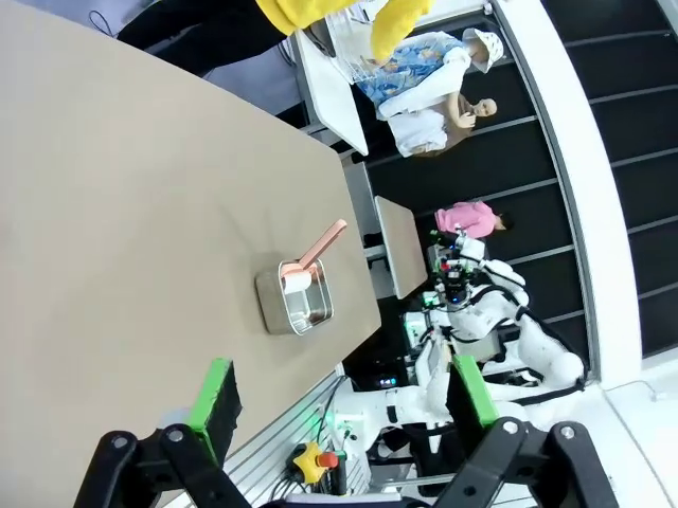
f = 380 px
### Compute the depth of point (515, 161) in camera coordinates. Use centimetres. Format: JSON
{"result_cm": 338}

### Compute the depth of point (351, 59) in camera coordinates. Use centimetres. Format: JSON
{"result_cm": 167}

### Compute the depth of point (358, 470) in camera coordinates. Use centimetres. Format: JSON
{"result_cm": 113}

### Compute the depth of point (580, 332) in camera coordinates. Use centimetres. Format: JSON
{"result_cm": 332}

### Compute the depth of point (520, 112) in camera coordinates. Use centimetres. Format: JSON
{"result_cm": 329}

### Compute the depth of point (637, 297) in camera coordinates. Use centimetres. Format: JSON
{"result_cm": 291}

